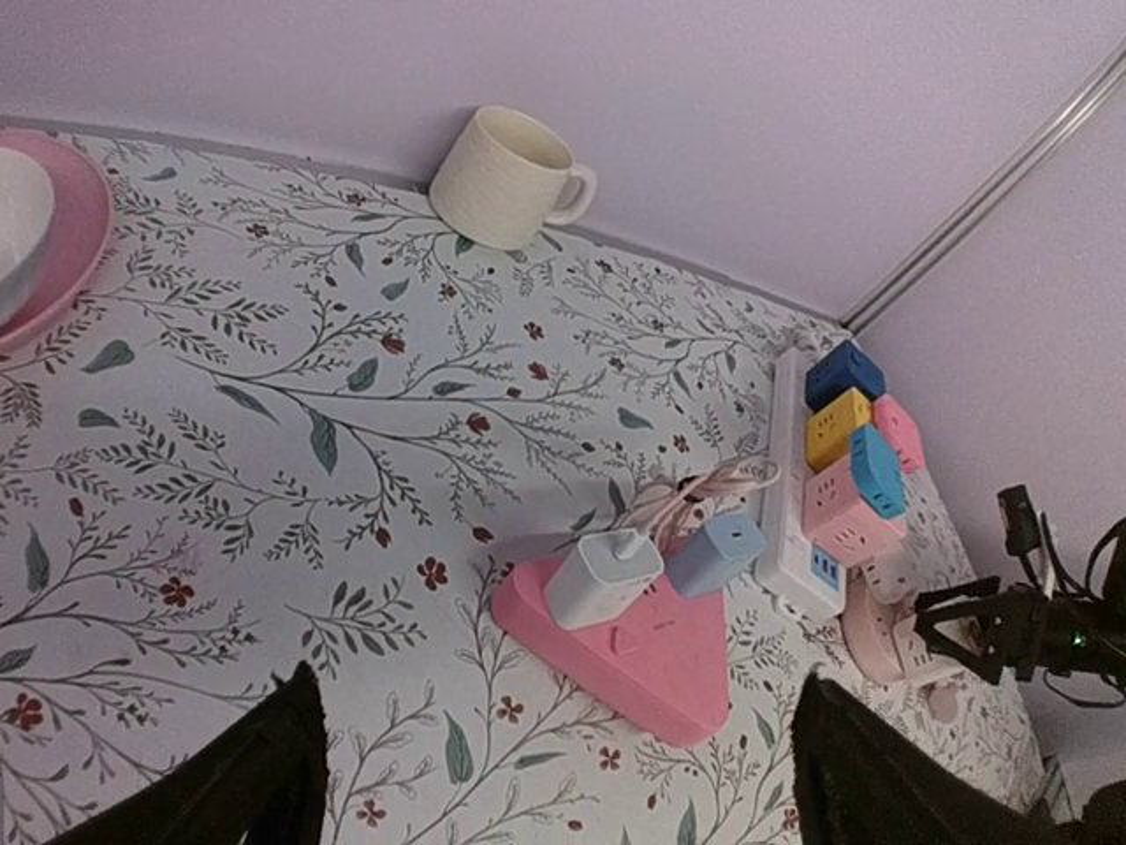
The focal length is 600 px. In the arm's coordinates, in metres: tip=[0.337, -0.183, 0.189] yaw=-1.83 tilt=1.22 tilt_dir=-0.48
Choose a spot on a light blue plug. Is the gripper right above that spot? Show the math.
Light blue plug: pixel (729, 541)
Going straight down, the gripper lands at: (342, 776)
Gap right in the image ≈ 0.164 m
Gap up in the image ≈ 0.127 m
Image right, in the arm's axes = (cos(yaw), sin(yaw)) = (cos(-1.83), sin(-1.83)) = (-0.256, -0.967)
Image up, in the arm's axes = (-sin(yaw), cos(yaw)) = (0.967, -0.256)
Move = gap right · image right + gap up · image up = 0.164 · (-0.256, -0.967) + 0.127 · (0.967, -0.256) = (0.081, -0.191) m
New position = tip + move = (0.337, -0.183) + (0.081, -0.191) = (0.418, -0.374) m
Distance to move = √(0.081² + (-0.191)²) = 0.207 m
Lined up (within 0.02 m)? 0.207 ≥ 0.02, so no
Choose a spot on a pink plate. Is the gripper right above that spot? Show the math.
Pink plate: pixel (83, 201)
Going straight down, the gripper lands at: (342, 776)
Gap right in the image ≈ -0.239 m
Gap up in the image ≈ 0.250 m
Image right, in the arm's axes = (cos(yaw), sin(yaw)) = (cos(-1.83), sin(-1.83)) = (-0.256, -0.967)
Image up, in the arm's axes = (-sin(yaw), cos(yaw)) = (0.967, -0.256)
Move = gap right · image right + gap up · image up = -0.239 · (-0.256, -0.967) + 0.250 · (0.967, -0.256) = (0.303, 0.167) m
New position = tip + move = (0.337, -0.183) + (0.303, 0.167) = (0.640, -0.016) m
Distance to move = √(0.303² + 0.167²) = 0.346 m
Lined up (within 0.02 m)? 0.346 ≥ 0.02, so no
